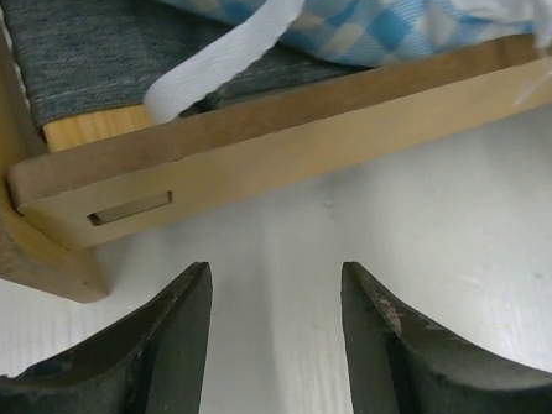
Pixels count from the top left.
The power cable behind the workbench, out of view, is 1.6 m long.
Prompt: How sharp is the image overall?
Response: Somewhat soft and blurry

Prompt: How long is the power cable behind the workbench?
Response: The power cable is 1.6 m long.

Prompt: How long would a straight line from the point at x=482, y=45 to the point at x=389, y=404 be, in cm?
Response: 9.8 cm

Prompt: What is the direct line distance between the point @ x=238, y=40 and the point at x=213, y=135, in cm?
Response: 2.2 cm

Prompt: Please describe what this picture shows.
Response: Two black gripper fingers point toward a wooden frame with a slot in it, with dark grey fabric, blue and white checked cloth and a white strip behind it, all over a pale surface.

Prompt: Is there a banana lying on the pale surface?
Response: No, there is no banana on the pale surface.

